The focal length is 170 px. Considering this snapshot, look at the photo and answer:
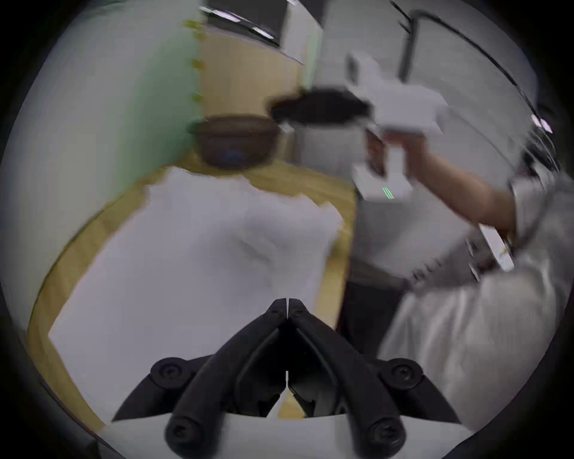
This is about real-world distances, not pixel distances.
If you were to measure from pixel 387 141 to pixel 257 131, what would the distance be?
0.417 meters

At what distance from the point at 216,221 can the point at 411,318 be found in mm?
443

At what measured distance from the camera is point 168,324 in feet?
0.629

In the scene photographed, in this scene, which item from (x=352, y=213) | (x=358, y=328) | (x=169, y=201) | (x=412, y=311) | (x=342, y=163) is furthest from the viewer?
(x=342, y=163)

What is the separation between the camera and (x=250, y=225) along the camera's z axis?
1.178 feet

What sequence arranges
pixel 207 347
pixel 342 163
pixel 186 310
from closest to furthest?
1. pixel 207 347
2. pixel 186 310
3. pixel 342 163

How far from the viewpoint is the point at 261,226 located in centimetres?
36.1

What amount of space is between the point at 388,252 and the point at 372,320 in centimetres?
93.0

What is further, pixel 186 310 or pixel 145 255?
pixel 145 255

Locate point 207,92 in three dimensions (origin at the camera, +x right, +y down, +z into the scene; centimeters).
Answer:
(-41.7, -72.2, 63.7)

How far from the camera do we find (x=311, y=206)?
17.08 inches

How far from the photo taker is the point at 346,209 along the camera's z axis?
461 mm

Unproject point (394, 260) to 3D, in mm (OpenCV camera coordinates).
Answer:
(795, 227, 1092)

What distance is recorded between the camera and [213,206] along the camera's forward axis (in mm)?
381

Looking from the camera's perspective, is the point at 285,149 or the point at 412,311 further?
the point at 285,149

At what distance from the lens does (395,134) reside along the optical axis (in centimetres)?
16.5

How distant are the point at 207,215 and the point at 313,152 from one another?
717 mm

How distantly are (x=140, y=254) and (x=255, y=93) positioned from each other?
1220mm

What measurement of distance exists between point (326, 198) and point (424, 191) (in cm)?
66.3

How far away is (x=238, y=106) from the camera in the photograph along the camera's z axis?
91.2cm

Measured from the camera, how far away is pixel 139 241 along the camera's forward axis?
0.276 metres

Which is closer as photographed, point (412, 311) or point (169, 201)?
point (412, 311)

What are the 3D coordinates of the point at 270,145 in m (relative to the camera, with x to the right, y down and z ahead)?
(-0.064, -0.314, 0.578)
